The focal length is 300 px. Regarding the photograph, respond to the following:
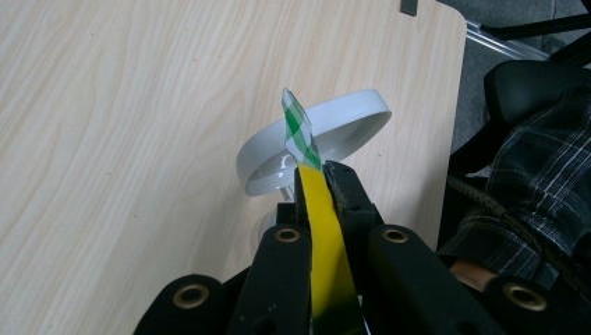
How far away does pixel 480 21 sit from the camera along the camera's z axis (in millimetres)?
1307

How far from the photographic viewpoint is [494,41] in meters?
1.300

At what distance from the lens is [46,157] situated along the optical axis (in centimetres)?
25.9

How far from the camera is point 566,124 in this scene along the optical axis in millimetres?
281

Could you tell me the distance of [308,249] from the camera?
0.068 meters

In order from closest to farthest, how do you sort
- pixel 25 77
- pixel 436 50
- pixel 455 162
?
1. pixel 25 77
2. pixel 436 50
3. pixel 455 162

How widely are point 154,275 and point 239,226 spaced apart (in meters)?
0.080

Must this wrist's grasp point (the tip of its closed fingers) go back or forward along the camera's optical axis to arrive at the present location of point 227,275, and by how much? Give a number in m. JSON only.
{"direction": "forward", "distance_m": 0.151}

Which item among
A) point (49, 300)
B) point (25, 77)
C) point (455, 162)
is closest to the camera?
point (49, 300)

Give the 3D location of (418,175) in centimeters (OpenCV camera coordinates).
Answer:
(13.3, 0.8, 32.6)

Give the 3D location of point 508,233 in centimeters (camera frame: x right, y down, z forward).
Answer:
(17.3, 5.4, 24.4)

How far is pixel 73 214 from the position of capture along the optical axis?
252mm

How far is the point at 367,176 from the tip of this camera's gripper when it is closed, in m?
0.209

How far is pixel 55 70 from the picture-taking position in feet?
0.910

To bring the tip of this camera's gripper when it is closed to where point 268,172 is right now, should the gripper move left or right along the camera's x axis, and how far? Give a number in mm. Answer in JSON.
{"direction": "left", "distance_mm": 25}

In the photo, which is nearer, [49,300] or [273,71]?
[49,300]

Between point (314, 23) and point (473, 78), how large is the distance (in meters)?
1.160

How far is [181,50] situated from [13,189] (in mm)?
189

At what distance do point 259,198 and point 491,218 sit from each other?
20.6 cm

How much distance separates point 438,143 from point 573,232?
141 millimetres

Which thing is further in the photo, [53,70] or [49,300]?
[53,70]

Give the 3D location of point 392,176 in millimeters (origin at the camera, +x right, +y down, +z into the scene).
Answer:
(102, 9, 318)

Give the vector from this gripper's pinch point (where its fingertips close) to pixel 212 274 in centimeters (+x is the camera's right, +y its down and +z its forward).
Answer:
(-8.2, 8.5, 14.9)

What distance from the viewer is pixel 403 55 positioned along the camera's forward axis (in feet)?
1.181

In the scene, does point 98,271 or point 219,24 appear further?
point 219,24

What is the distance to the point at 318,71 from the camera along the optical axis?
1.087 ft

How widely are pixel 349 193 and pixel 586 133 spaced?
0.306 metres
